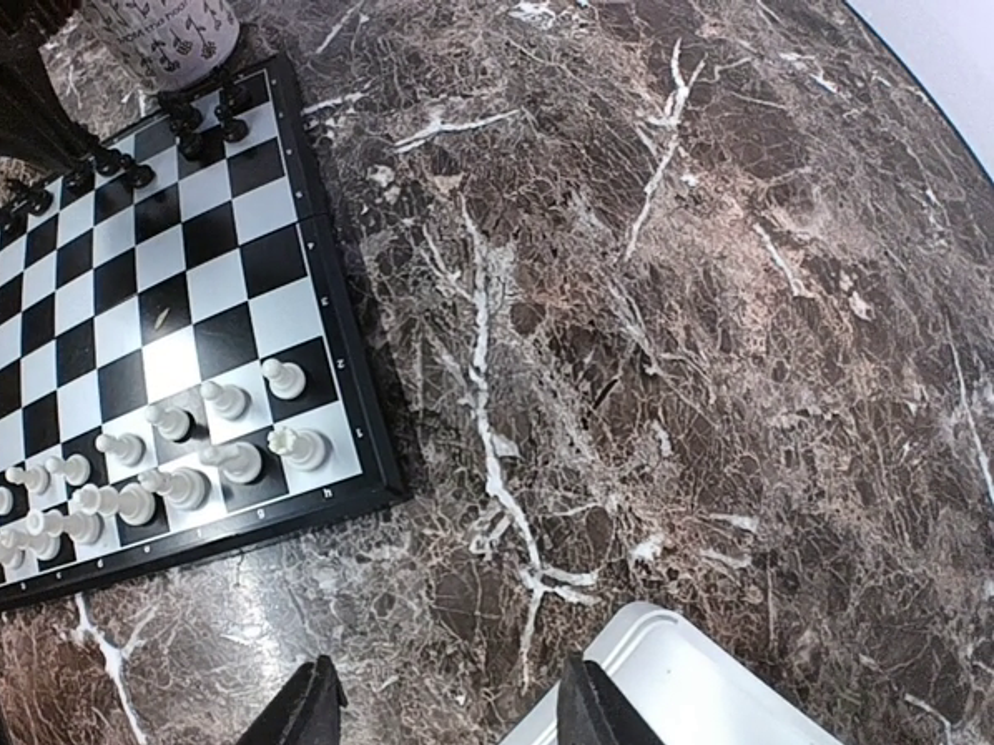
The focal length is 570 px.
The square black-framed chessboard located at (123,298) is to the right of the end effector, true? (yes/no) No.
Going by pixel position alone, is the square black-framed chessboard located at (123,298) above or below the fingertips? Above.
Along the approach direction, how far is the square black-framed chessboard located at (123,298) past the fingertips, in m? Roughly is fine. 0.20 m.
